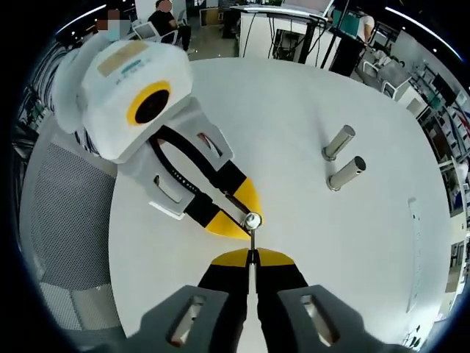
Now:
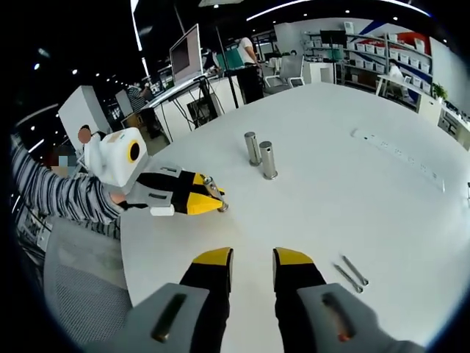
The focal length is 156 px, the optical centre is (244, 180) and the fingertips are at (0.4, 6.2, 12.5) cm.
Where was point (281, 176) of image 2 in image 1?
[341, 194]
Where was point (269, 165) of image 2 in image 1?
[343, 179]
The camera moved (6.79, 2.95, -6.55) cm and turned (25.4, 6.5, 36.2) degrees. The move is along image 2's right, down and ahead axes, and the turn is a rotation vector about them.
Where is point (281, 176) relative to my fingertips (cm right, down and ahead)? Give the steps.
Same point in image 1: (341, 194)
Lens distortion: too large to triangulate
Depth by eye ≈ 26.7 cm
Right of the camera ≈ 6.5 cm
Down from the camera ≈ -0.7 cm
From the fingertips = (right, down, depth) - fingertips = (6.5, -0.7, 26.7) - (0.4, 6.2, 12.5) = (6.1, -6.9, 14.2) cm
Between the fingers? no
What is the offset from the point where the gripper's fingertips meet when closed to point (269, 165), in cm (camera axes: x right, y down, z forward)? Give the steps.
Same point in image 1: (343, 179)
Lens distortion: too large to triangulate
Depth by eye ≈ 24.9 cm
Right of the camera = (x - centre x) · depth / focal length = (269 - 244) · 24.9 / 156 = 4.0 cm
Down from the camera = (y - centre y) · depth / focal length = (165 - 180) · 24.9 / 156 = -2.4 cm
From the fingertips = (right, down, depth) - fingertips = (4.0, -2.4, 24.9) - (0.4, 6.2, 12.5) = (3.6, -8.6, 12.4) cm
Between the fingers? no
